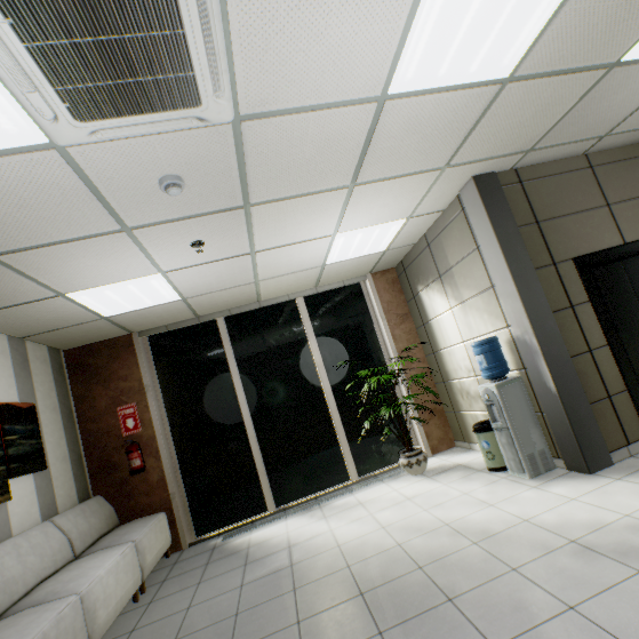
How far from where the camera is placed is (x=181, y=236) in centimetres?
348

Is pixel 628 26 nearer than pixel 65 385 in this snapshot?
Yes

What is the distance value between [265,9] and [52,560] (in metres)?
4.91

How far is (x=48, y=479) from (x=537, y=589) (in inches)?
201

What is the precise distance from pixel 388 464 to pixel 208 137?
17.7ft

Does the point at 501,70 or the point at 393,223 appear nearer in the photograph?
the point at 501,70

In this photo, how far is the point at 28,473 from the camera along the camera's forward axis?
4.00m

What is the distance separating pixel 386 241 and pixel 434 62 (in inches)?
115

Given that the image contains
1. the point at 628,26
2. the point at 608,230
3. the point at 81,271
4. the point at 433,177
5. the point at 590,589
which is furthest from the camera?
the point at 608,230

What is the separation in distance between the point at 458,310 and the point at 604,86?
2.67 meters

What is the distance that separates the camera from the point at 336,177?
3.29 meters

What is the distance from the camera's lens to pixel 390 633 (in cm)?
216

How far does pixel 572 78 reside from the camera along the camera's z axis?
9.51 feet

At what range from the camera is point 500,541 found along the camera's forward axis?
277cm

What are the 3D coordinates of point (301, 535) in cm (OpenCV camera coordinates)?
(-21, 258, 426)

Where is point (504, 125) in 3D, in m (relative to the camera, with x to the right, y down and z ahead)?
(1.65, -1.72, 3.26)

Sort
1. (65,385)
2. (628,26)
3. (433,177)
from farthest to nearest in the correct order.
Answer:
(65,385), (433,177), (628,26)

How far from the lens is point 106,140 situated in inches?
85.8

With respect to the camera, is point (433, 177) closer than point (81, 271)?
No

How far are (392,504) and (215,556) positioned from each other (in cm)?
231

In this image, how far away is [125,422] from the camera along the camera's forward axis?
5515 mm

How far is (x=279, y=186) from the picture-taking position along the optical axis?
10.4 feet

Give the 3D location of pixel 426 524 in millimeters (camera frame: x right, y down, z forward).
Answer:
(1067, 2023, 3482)
